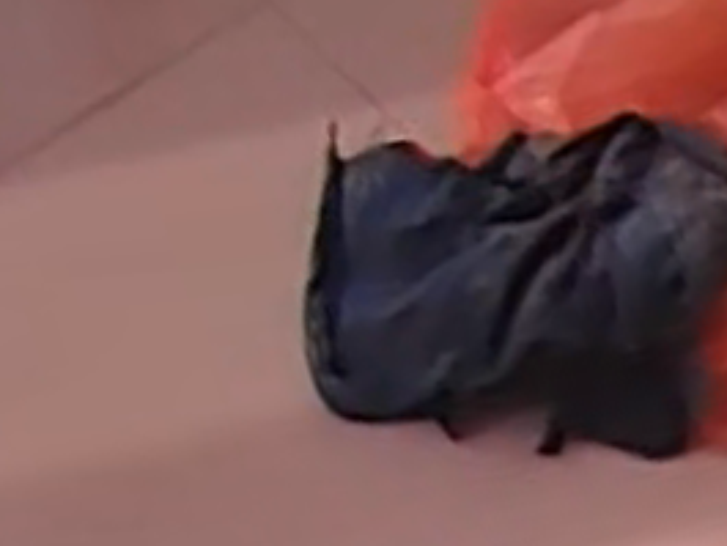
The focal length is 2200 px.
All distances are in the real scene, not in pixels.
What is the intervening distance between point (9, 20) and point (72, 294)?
208 mm

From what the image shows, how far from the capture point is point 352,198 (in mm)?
1103

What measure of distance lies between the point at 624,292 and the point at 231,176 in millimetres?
222

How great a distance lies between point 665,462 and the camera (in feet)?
3.464

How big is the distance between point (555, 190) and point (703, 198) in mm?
76

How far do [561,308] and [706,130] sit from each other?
13.8 cm

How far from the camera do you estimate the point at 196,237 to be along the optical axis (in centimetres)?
111.9

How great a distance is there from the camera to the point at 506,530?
104.1 cm

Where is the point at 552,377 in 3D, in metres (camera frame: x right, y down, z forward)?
(0.089, 0.049, 1.038)

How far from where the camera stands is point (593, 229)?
1.048m

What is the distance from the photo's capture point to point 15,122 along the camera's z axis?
1.315 metres

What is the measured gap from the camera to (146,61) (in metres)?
1.252

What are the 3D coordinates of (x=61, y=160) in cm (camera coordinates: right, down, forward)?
(-16.0, -6.0, 119.0)

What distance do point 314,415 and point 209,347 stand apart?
0.212 ft

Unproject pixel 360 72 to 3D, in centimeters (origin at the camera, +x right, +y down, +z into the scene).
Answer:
(-0.1, -10.8, 119.4)

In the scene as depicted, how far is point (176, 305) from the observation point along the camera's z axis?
1114mm

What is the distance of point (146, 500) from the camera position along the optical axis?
1.093 meters

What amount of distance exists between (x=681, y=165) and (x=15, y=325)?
13.68 inches
